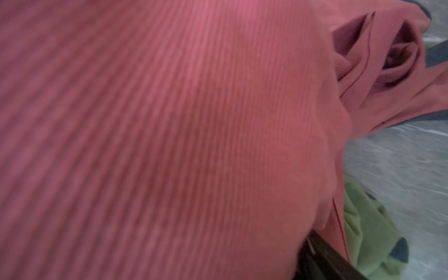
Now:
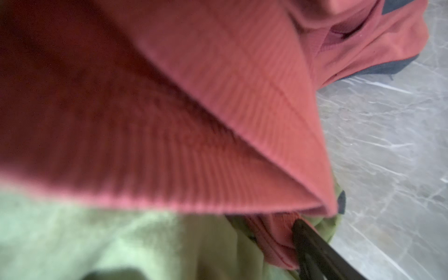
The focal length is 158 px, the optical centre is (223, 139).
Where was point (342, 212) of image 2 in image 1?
[405, 261]
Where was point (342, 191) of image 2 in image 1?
[401, 238]
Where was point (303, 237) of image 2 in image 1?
on the gripper
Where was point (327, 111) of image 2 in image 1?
[378, 156]
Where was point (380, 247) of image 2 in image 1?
out of view
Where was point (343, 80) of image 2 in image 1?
[393, 128]
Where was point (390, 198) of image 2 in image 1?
out of view
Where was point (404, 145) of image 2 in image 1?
out of view
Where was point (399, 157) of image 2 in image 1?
out of view
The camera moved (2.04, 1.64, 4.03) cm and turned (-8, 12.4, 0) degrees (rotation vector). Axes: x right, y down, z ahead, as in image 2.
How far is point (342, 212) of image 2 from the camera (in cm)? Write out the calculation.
Same point in image 1: (405, 261)
Lens distortion: small, but non-square pixels can throw off triangulation
Depth: about 11.9 cm
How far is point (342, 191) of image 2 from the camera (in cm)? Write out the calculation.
Same point in image 1: (401, 238)
Lens distortion: small, but non-square pixels can throw off triangulation
Depth: about 11.9 cm
